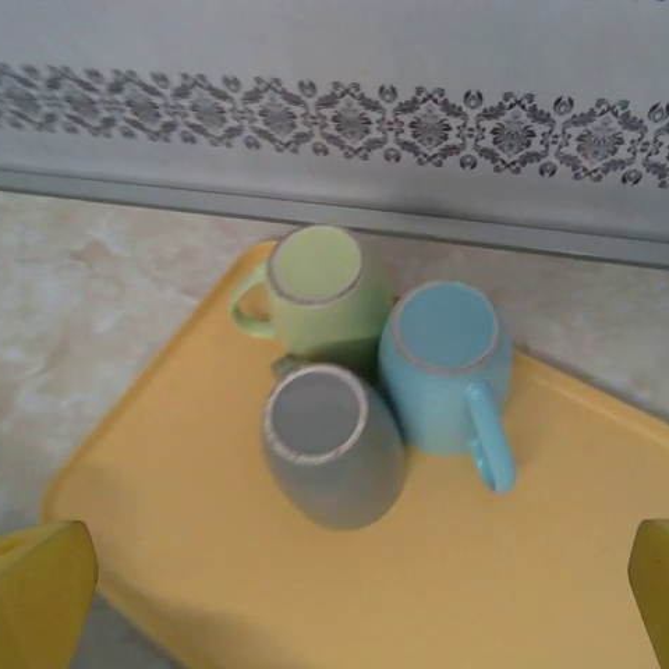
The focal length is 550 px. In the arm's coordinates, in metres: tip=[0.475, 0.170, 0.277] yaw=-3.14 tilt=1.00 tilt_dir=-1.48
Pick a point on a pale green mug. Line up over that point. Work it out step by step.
Pale green mug: at (318, 286)
Going straight down, the gripper lands at: (421, 633)
Gap right in the image ≈ -0.043 m
Gap up in the image ≈ 0.165 m
Image right, in the arm's axes = (cos(yaw), sin(yaw)) = (cos(-3.14), sin(-3.14)) = (-1.000, -0.002)
Image up, in the arm's axes = (-sin(yaw), cos(yaw)) = (0.002, -1.000)
Move = gap right × image right + gap up × image up = -0.043 × (-1.000, -0.002) + 0.165 × (0.002, -1.000) = (0.043, -0.165) m
Goal = tip + move = (0.475, 0.170) + (0.043, -0.165) = (0.518, 0.005) m
Distance to move = √(0.043² + (-0.165)²) = 0.171 m
Lined up already (within 0.02 m)? 0.171 ≥ 0.02, so no
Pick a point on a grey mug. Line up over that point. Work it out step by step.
Grey mug: at (329, 449)
Going straight down, the gripper lands at: (421, 633)
Gap right in the image ≈ -0.036 m
Gap up in the image ≈ 0.073 m
Image right, in the arm's axes = (cos(yaw), sin(yaw)) = (cos(-3.14), sin(-3.14)) = (-1.000, -0.002)
Image up, in the arm's axes = (-sin(yaw), cos(yaw)) = (0.002, -1.000)
Move = gap right × image right + gap up × image up = -0.036 × (-1.000, -0.002) + 0.073 × (0.002, -1.000) = (0.036, -0.073) m
Goal = tip + move = (0.475, 0.170) + (0.036, -0.073) = (0.511, 0.097) m
Distance to move = √(0.036² + (-0.073)²) = 0.081 m
Lined up already (within 0.02 m)? 0.081 ≥ 0.02, so no
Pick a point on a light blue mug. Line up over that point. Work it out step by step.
Light blue mug: at (443, 360)
Going straight down, the gripper lands at: (421, 633)
Gap right in the image ≈ 0.022 m
Gap up in the image ≈ 0.115 m
Image right, in the arm's axes = (cos(yaw), sin(yaw)) = (cos(-3.14), sin(-3.14)) = (-1.000, -0.002)
Image up, in the arm's axes = (-sin(yaw), cos(yaw)) = (0.002, -1.000)
Move = gap right × image right + gap up × image up = 0.022 × (-1.000, -0.002) + 0.115 × (0.002, -1.000) = (-0.022, -0.115) m
Goal = tip + move = (0.475, 0.170) + (-0.022, -0.115) = (0.453, 0.055) m
Distance to move = √((-0.022)² + (-0.115)²) = 0.117 m
Lined up already (within 0.02 m)? 0.117 ≥ 0.02, so no
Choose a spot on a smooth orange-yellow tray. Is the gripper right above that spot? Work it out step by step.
Smooth orange-yellow tray: at (569, 558)
Going straight down, the gripper lands at: (421, 633)
Gap right in the image ≈ 0.088 m
Gap up in the image ≈ 0.038 m
Image right, in the arm's axes = (cos(yaw), sin(yaw)) = (cos(-3.14), sin(-3.14)) = (-1.000, -0.002)
Image up, in the arm's axes = (-sin(yaw), cos(yaw)) = (0.002, -1.000)
Move = gap right × image right + gap up × image up = 0.088 × (-1.000, -0.002) + 0.038 × (0.002, -1.000) = (-0.088, -0.038) m
Goal = tip + move = (0.475, 0.170) + (-0.088, -0.038) = (0.387, 0.132) m
Distance to move = √((-0.088)² + (-0.038)²) = 0.096 m
Lined up (within 0.02 m)? 0.096 ≥ 0.02, so no
